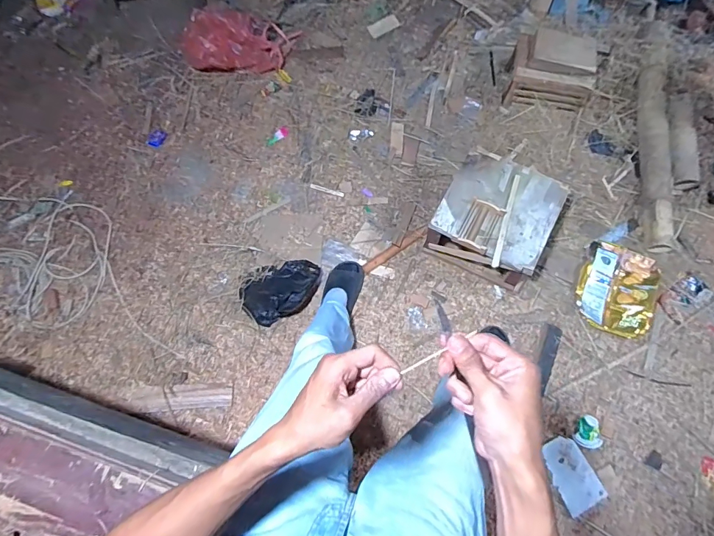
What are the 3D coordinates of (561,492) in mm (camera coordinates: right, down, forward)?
(524, 575, 1082)

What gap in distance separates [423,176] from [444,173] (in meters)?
0.07

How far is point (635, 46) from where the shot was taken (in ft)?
4.50

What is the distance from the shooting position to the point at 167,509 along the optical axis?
0.38 meters

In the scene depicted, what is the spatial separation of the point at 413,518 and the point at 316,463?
0.14m

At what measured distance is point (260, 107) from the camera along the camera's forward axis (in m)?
1.47

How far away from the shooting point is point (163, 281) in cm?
122.5

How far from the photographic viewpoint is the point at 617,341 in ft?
3.97

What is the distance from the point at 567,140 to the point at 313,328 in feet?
3.53

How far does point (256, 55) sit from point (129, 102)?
459mm

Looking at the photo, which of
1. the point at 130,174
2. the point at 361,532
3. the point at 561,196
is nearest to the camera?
the point at 361,532

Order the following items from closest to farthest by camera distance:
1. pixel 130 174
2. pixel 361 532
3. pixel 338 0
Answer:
pixel 361 532, pixel 130 174, pixel 338 0

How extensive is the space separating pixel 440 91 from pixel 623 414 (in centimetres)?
117.3

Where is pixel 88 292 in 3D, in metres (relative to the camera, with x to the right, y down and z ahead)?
(-0.753, 0.069, 1.184)

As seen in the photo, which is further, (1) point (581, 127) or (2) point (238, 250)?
(1) point (581, 127)

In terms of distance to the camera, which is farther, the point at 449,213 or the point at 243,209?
the point at 243,209

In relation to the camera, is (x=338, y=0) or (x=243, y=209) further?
(x=338, y=0)

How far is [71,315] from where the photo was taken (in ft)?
3.79

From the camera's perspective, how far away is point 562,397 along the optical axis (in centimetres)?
117.4

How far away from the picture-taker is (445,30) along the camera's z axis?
1.56 metres

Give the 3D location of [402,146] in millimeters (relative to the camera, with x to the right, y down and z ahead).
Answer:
(155, -414, 1442)

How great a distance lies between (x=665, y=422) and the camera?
3.752 feet

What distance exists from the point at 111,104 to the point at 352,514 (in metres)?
1.47
